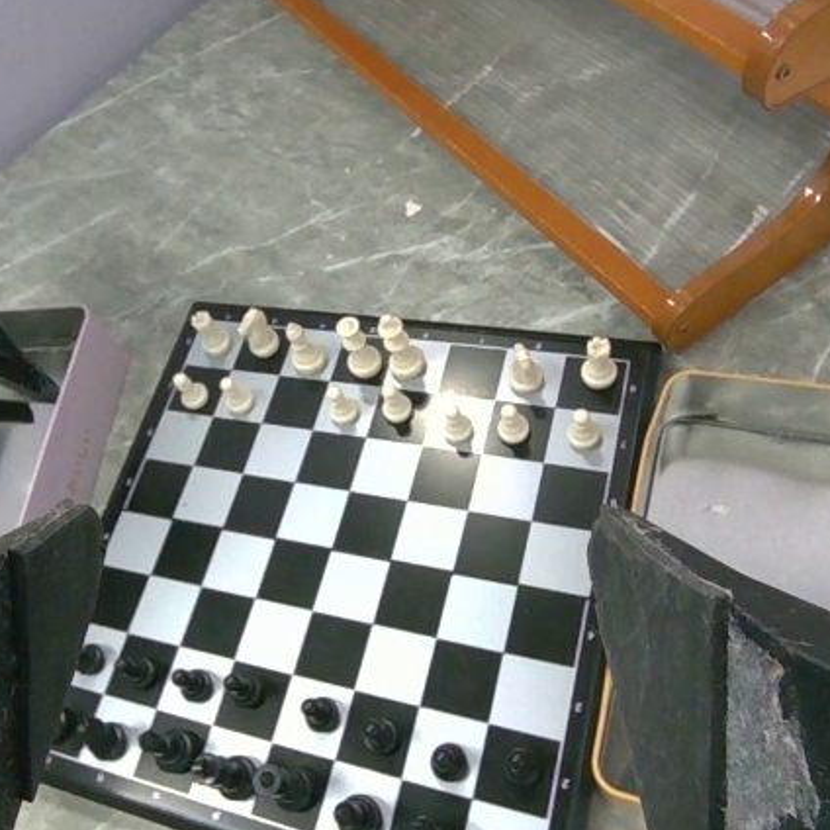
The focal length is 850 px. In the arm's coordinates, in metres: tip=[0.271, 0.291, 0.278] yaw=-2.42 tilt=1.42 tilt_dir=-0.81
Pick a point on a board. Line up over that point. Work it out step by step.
Board: at (345, 560)
Where the gripper would land: (504, 767)
Gap right in the picture ~ -0.072 m
Gap up in the picture ~ 0.100 m
Picture right, in the arm's axes = (cos(yaw), sin(yaw)) = (cos(-2.42), sin(-2.42)) = (-0.751, -0.661)
Picture up, in the arm's axes = (-sin(yaw), cos(yaw)) = (0.661, -0.751)
Move = gap right * picture right + gap up * picture up = -0.072 * (-0.751, -0.661) + 0.100 * (0.661, -0.751) = (0.120, -0.028) m
Target = tip + move = (0.271, 0.291) + (0.120, -0.028) = (0.391, 0.263) m
Distance to move = sqrt(0.120**2 + (-0.028)**2) = 0.123 m
Already lined up (within 0.02 m)? 0.123 >= 0.02, so no
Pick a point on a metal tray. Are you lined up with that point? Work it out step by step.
Metal tray: at (795, 472)
Where the gripper would land: (504, 767)
Gap right in the picture ~ 0.146 m
Gap up in the picture ~ 0.128 m
Picture right, in the arm's axes = (cos(yaw), sin(yaw)) = (cos(-2.42), sin(-2.42)) = (-0.751, -0.661)
Picture up, in the arm's axes = (-sin(yaw), cos(yaw)) = (0.661, -0.751)
Move = gap right * picture right + gap up * picture up = 0.146 * (-0.751, -0.661) + 0.128 * (0.661, -0.751) = (-0.025, -0.193) m
Target = tip + move = (0.271, 0.291) + (-0.025, -0.193) = (0.246, 0.098) m
Distance to move = sqrt((-0.025)**2 + (-0.193)**2) = 0.195 m
Lined up (within 0.02 m)? 0.195 >= 0.02, so no
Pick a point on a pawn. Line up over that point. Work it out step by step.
Pawn: at (196, 394)
Where the gripper would land: (504, 767)
Gap right in the picture ~ -0.162 m
Gap up in the picture ~ 0.206 m
Picture right, in the arm's axes = (cos(yaw), sin(yaw)) = (cos(-2.42), sin(-2.42)) = (-0.751, -0.661)
Picture up, in the arm's axes = (-sin(yaw), cos(yaw)) = (0.661, -0.751)
Move = gap right * picture right + gap up * picture up = -0.162 * (-0.751, -0.661) + 0.206 * (0.661, -0.751) = (0.258, -0.048) m
Target = tip + move = (0.271, 0.291) + (0.258, -0.048) = (0.529, 0.243) m
Distance to move = sqrt(0.258**2 + (-0.048)**2) = 0.262 m
Already lined up (within 0.02 m)? 0.262 >= 0.02, so no
